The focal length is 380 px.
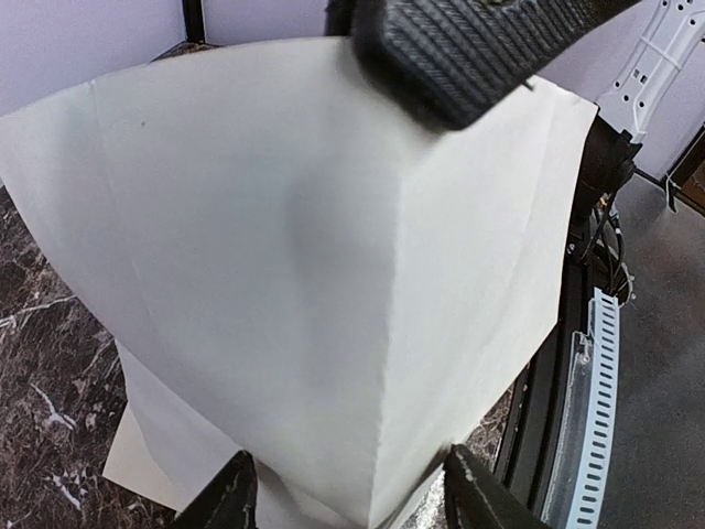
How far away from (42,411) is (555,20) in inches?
16.01

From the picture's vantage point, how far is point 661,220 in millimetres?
472

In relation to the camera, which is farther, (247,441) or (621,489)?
(621,489)

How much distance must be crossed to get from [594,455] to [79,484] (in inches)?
18.17

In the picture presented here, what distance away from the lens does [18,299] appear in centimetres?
30.7

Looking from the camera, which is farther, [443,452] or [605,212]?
[605,212]

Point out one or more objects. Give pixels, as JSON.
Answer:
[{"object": "letter", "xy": [275, 252]}]

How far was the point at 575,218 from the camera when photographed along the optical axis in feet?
1.37

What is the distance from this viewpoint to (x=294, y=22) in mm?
598

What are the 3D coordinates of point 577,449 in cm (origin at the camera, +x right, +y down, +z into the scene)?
(21.8, 17.0, 27.7)

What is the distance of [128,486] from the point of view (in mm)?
232

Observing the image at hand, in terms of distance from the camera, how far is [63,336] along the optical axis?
0.29 m

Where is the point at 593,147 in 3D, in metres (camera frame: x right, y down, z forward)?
(0.275, -0.131, 0.340)

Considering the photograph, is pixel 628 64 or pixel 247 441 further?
pixel 628 64

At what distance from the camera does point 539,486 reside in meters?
0.26

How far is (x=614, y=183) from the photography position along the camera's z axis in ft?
1.12

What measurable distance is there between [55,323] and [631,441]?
597 millimetres

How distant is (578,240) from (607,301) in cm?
8.3
